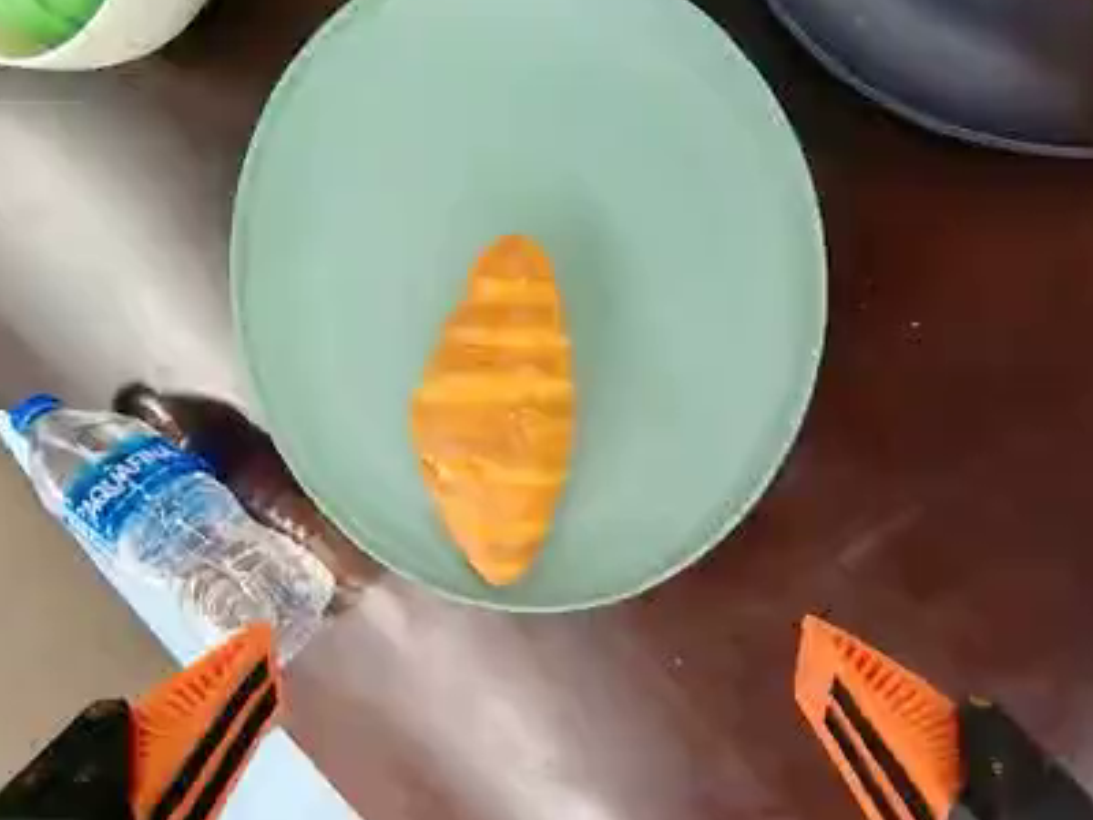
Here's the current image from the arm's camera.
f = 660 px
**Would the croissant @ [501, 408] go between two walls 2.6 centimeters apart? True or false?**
False.

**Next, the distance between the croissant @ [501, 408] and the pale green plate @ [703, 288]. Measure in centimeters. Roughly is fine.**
Roughly 9 centimeters.

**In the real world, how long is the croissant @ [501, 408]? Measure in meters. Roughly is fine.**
Looks like 0.14 meters.

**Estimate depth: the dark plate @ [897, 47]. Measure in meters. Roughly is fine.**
It's roughly 0.20 meters from the lens.

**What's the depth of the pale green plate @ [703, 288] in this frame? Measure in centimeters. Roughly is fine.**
24 centimeters, roughly.

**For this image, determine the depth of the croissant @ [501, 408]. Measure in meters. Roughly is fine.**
Estimated at 0.25 meters.

